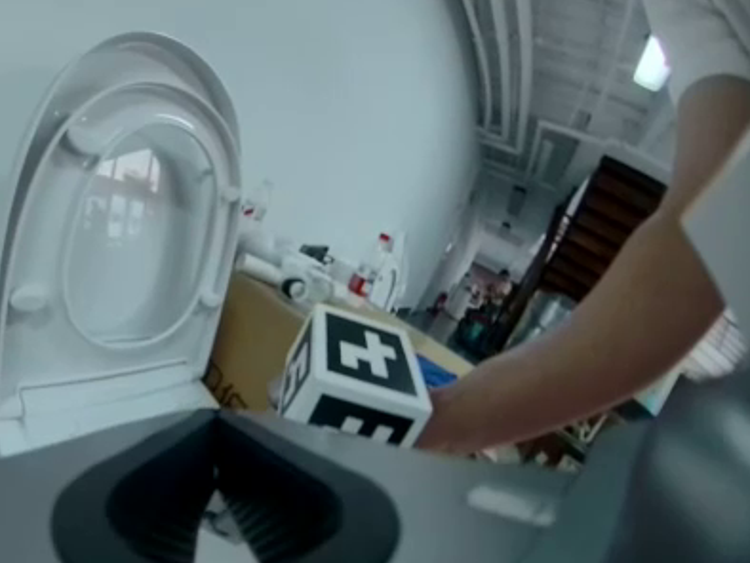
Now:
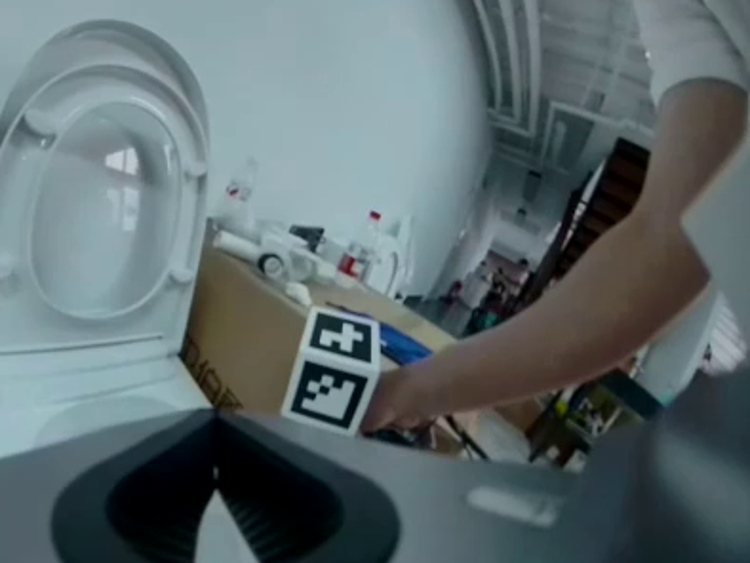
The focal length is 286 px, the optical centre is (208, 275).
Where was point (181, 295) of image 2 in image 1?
[208, 320]
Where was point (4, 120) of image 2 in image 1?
[41, 135]
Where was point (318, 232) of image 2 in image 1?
[324, 251]
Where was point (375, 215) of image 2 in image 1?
[385, 237]
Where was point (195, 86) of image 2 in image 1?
[227, 106]
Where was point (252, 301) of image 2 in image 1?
[273, 321]
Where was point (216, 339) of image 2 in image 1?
[237, 360]
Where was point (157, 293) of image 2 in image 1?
[186, 320]
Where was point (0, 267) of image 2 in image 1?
[34, 298]
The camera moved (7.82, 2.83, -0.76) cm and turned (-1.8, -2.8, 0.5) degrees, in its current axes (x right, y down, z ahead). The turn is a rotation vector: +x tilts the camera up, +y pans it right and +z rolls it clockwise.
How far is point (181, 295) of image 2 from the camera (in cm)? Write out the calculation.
Match in image 1: (208, 320)
Lens distortion: small
Without the rotation = (208, 320) rotated by (1.8, 2.8, -0.5) degrees = (222, 311)
Parallax in x = 222 - 181 = 41 px
Pixels from centre = 222 - 208 = 14 px
Depth = (focal length × move right - pixels from centre × move ahead) / parallax = (286 × 7.82 - 14 × (-0.76)) / 41 = (2236.52 - (-10.64)) / 41 = 2247.16 / 41 = 54.8 cm
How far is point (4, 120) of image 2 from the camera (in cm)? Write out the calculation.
Match in image 1: (41, 135)
Lens distortion: too large to triangulate
Depth ≈ 28.7 cm
